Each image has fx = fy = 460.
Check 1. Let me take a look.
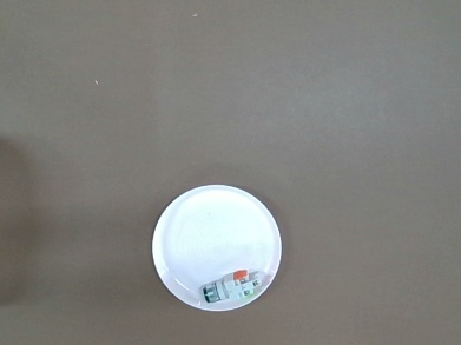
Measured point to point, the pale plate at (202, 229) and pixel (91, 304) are 204 mm apart.
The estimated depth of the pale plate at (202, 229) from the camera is 662 mm.
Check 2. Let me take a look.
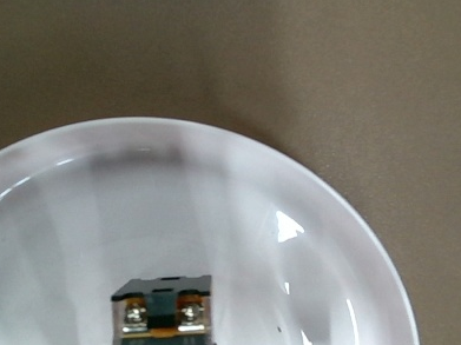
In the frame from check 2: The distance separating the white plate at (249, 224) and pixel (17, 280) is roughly 82 mm.
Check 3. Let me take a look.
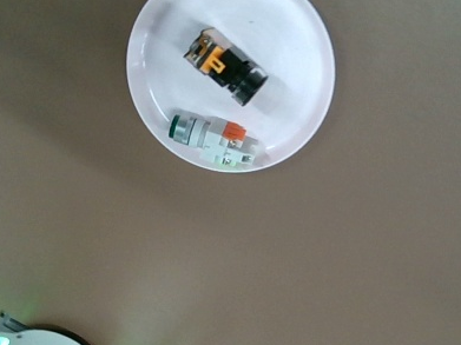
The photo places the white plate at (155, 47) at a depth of 417 mm.
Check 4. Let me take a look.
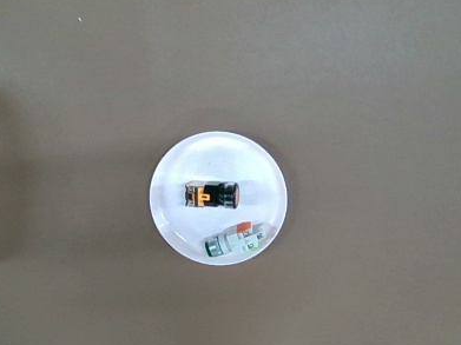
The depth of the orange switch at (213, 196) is 590 mm.
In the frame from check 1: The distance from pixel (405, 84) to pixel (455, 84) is 72 mm.
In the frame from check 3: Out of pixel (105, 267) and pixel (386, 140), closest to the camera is pixel (386, 140).
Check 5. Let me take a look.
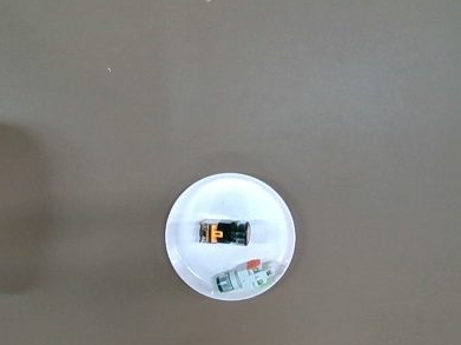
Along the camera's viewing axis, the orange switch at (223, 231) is 624 mm out.
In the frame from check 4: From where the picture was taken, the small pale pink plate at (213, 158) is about 614 mm away.
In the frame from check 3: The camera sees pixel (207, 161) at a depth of 447 mm.
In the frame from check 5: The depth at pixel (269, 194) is 643 mm.
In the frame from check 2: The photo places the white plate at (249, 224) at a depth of 156 mm.
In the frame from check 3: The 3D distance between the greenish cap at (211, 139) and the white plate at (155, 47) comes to 96 mm.
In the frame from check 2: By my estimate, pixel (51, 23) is 154 mm from the camera.
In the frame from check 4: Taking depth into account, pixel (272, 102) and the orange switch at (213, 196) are 143 mm apart.
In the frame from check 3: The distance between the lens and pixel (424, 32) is 385 mm.
